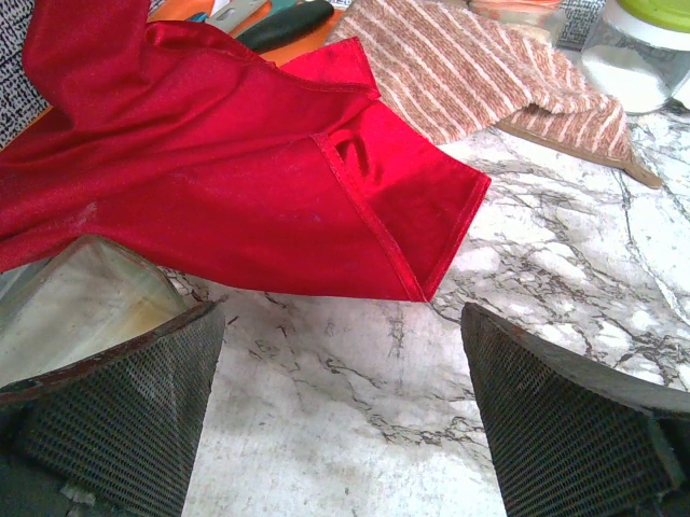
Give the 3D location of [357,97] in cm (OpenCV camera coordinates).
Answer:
(0.9, -11.2, 29.0)

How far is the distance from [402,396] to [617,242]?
0.596 feet

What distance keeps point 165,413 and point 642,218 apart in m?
0.319

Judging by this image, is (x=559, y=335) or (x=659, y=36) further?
(x=659, y=36)

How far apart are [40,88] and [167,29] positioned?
0.117 m

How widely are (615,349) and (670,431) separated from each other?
0.698 feet

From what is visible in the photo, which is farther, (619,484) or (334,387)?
(334,387)

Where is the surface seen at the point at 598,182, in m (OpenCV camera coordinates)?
(0.186, -0.057, 0.306)

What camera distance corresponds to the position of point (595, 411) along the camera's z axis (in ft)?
0.225

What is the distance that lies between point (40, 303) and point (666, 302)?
351 mm

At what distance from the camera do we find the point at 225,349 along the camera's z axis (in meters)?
0.222

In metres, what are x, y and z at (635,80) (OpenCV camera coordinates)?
(0.233, -0.144, 0.335)

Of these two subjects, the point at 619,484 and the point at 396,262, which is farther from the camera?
the point at 396,262

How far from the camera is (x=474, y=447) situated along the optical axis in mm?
201

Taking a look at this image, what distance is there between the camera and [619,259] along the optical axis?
268 mm

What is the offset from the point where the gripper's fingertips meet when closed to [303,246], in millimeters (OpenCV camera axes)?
(-15, -25, 69)

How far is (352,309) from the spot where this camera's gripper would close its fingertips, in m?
0.090

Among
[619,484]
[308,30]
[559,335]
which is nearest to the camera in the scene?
[619,484]

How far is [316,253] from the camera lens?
8.60 inches

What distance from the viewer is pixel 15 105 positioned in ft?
0.906

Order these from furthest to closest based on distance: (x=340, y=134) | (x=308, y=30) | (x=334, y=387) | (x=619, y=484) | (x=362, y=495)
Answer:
(x=308, y=30)
(x=340, y=134)
(x=334, y=387)
(x=362, y=495)
(x=619, y=484)

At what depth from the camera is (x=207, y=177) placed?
0.221 meters

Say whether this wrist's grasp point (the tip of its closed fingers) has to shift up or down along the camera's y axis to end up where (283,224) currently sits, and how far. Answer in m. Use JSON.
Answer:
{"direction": "up", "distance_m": 0.036}

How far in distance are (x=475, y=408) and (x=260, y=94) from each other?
25.4 centimetres

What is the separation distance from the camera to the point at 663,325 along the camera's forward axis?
243mm

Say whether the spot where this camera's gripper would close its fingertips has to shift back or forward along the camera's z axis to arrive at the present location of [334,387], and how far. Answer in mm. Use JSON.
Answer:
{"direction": "forward", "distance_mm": 64}

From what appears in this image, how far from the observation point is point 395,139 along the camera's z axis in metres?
0.300
